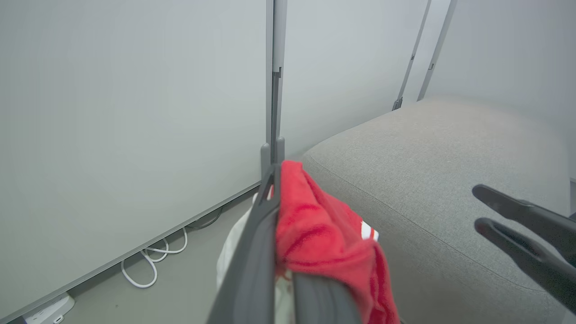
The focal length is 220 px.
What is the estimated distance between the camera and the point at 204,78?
55.5 centimetres

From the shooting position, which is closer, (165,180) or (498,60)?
(165,180)

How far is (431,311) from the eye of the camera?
0.384 m

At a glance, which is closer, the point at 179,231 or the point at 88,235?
the point at 88,235

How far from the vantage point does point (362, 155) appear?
0.543 m

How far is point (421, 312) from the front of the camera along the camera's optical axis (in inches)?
15.77

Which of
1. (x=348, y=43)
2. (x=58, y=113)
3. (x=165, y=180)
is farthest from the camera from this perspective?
(x=348, y=43)

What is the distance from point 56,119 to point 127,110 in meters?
0.118

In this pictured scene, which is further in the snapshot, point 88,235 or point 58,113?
point 88,235

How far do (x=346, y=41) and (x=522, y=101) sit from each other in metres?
0.934

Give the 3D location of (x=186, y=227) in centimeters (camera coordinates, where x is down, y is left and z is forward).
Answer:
(25.7, 36.0, 77.6)

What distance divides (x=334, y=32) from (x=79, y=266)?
1048 millimetres

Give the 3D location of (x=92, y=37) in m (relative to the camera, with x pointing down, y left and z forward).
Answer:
(-0.214, 0.352, 0.375)

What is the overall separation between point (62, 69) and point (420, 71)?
1661mm

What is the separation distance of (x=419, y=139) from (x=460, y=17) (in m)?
1.037

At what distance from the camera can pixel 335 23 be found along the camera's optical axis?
2.582 ft

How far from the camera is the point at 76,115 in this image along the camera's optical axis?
40.4 centimetres

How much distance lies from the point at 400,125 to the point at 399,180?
11.97 inches

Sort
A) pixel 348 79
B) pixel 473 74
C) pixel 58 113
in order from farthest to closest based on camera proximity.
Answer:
pixel 473 74
pixel 348 79
pixel 58 113

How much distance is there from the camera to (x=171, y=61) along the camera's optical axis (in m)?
0.484

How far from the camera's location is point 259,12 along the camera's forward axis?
580 mm

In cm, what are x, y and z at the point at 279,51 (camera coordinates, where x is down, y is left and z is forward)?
(-32.6, 2.6, 68.3)

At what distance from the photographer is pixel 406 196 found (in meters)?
0.433
